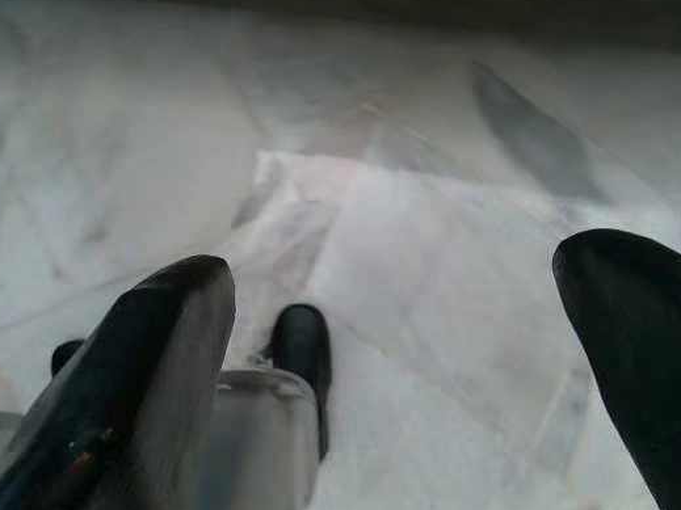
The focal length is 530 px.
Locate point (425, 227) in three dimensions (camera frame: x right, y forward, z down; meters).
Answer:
(0.101, 0.640, -0.033)

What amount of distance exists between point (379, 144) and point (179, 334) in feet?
1.961

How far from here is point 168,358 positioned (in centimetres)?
6.5

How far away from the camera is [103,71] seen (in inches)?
28.98

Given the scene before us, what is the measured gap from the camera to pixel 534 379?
0.625m

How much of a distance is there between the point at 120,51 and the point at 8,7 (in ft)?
0.798

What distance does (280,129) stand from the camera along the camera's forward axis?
64.7 cm

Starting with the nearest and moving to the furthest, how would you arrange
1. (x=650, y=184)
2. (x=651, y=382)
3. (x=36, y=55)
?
(x=651, y=382), (x=650, y=184), (x=36, y=55)

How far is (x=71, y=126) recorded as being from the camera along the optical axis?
0.698 m

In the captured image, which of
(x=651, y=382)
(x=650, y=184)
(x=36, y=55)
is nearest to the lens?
(x=651, y=382)

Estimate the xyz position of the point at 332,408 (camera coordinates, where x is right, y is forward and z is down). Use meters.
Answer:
(-0.010, 0.640, 0.184)

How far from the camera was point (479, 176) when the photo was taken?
0.639 meters

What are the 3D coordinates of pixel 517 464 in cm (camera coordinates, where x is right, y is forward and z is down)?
(20.5, 62.5, 24.4)

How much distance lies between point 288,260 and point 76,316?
277mm

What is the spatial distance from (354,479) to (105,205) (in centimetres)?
45.6

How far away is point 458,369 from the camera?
63.1 centimetres

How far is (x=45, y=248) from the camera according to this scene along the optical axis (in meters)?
0.656

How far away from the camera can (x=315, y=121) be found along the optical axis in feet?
2.118

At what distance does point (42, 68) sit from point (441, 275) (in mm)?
643

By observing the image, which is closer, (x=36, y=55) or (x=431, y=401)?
(x=431, y=401)

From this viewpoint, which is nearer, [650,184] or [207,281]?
[207,281]

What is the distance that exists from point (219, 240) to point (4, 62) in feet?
1.547

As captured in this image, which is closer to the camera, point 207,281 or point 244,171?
point 207,281
